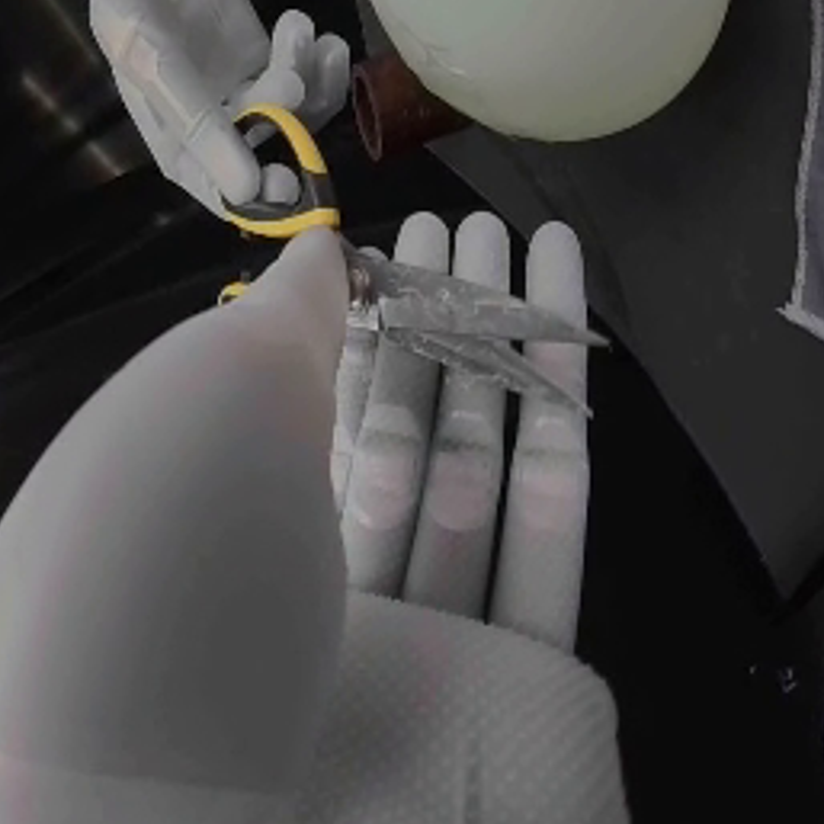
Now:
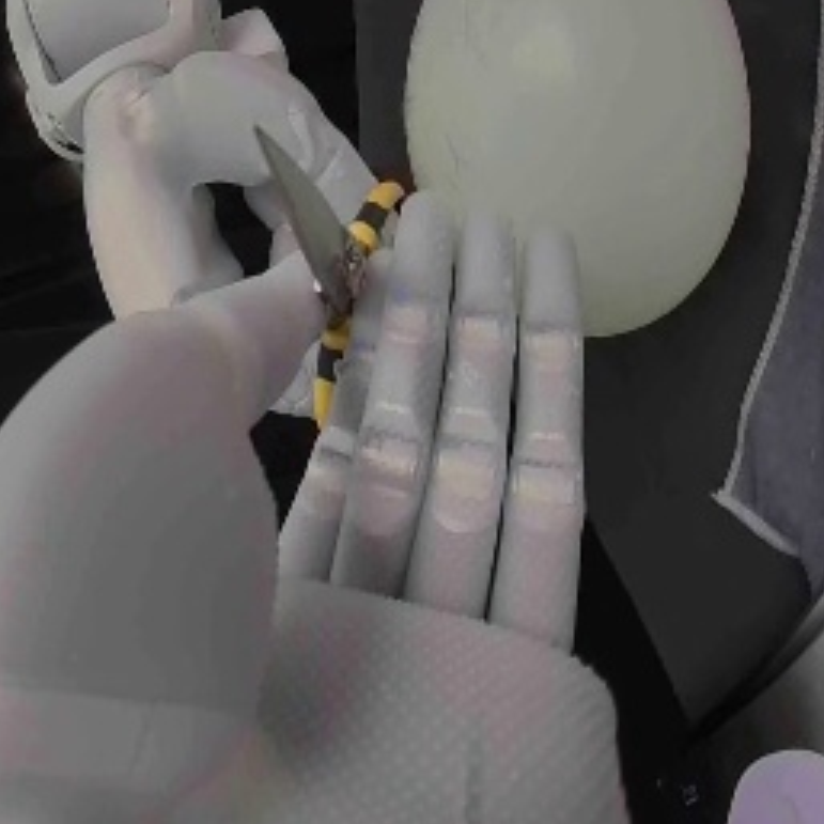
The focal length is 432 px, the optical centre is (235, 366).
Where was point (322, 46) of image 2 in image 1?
out of view
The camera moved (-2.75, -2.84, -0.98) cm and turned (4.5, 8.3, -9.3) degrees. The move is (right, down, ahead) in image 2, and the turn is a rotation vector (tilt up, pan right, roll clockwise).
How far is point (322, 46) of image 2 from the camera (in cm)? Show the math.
Match in image 1: out of view, so can't triangulate
Depth ≈ 102.2 cm
